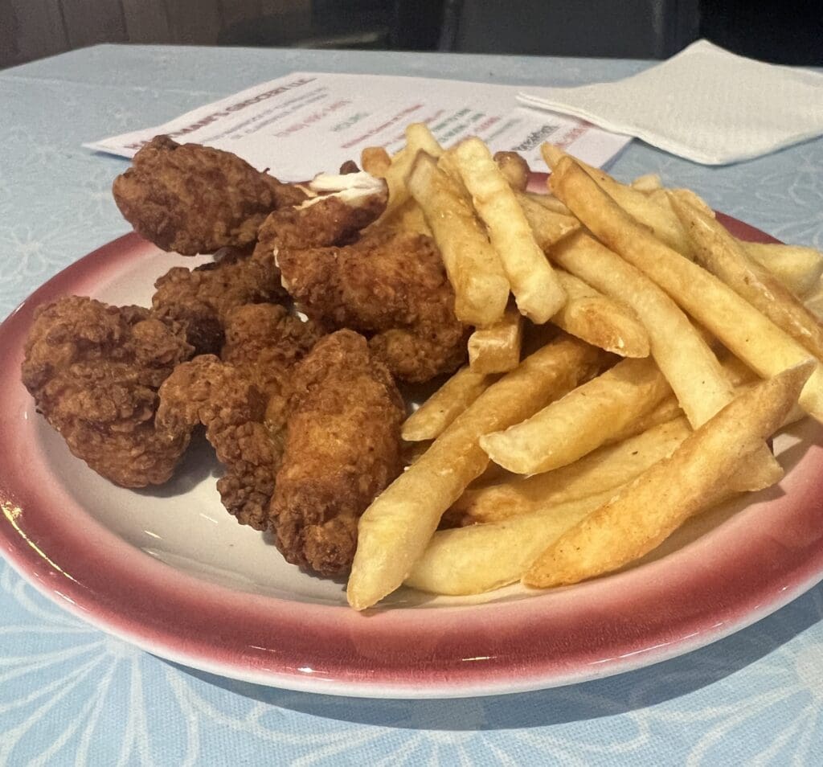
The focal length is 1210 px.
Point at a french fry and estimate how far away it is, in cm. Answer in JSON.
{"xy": [671, 488], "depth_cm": 29.8}
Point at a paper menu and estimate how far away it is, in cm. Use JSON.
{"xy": [368, 117], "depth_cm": 68.8}
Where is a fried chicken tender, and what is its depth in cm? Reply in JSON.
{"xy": [335, 452], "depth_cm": 33.1}
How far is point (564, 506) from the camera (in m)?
0.319
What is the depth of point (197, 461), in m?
0.379
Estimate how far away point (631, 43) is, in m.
0.941
